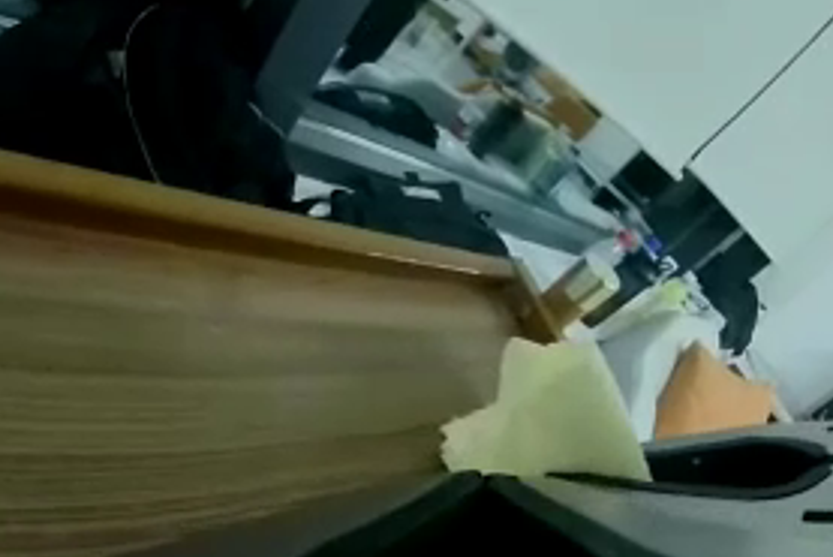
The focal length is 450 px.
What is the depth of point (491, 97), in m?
1.25
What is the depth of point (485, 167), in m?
1.23
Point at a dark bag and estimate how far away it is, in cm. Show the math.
Position in the image: (413, 209)
Opposite edges: (339, 191), (483, 222)
Apparent size = sqrt((483 - 339)^2 + (222 - 191)^2) = 147 px
Actual size ≈ 24.8 cm
Depth = focal length * actual size / apparent size = 450 * 24.8 / 147 = 75.9 cm
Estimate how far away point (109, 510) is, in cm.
7.6
